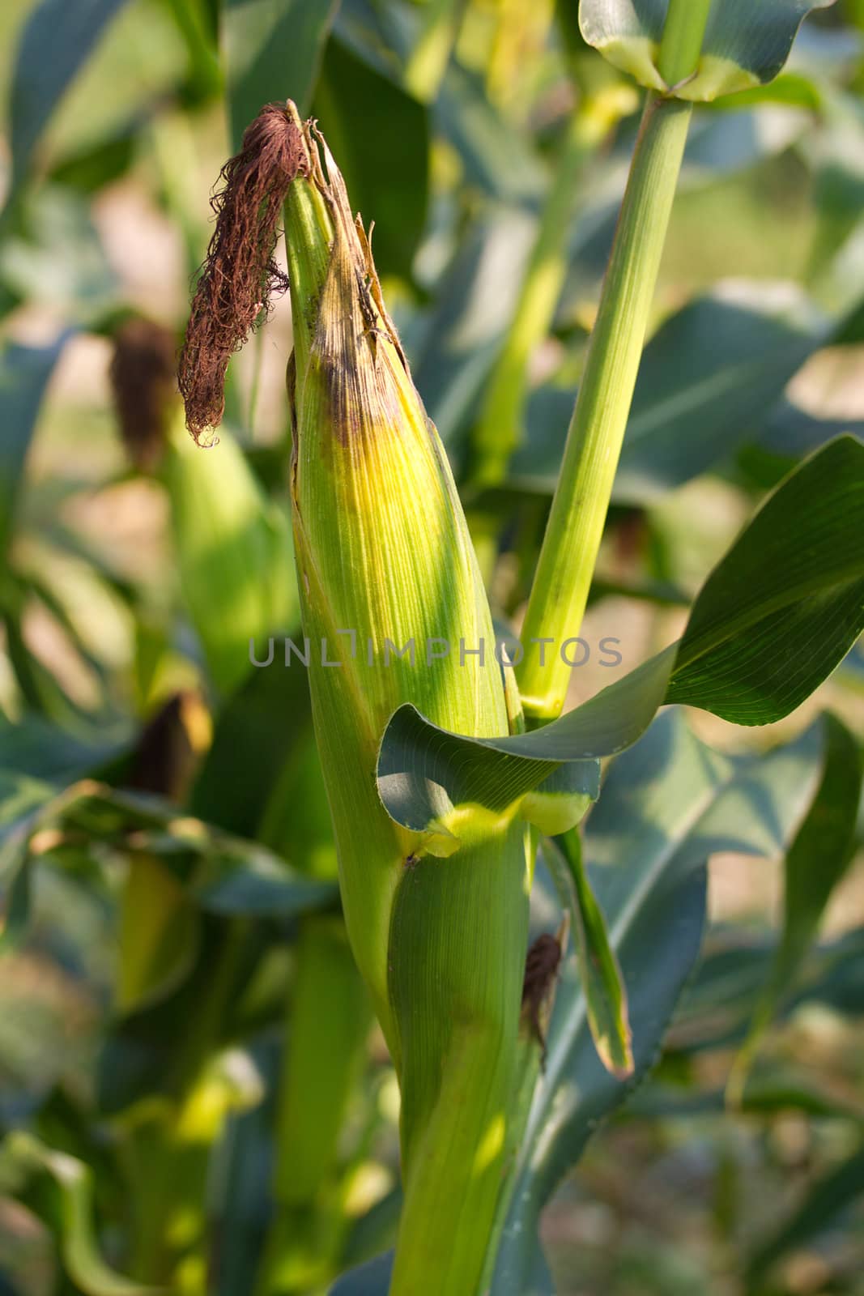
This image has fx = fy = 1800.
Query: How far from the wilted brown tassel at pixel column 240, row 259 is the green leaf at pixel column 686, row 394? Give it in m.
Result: 0.325m.
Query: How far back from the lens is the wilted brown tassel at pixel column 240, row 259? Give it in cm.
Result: 46.2cm.
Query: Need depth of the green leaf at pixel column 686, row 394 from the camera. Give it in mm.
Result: 747mm.
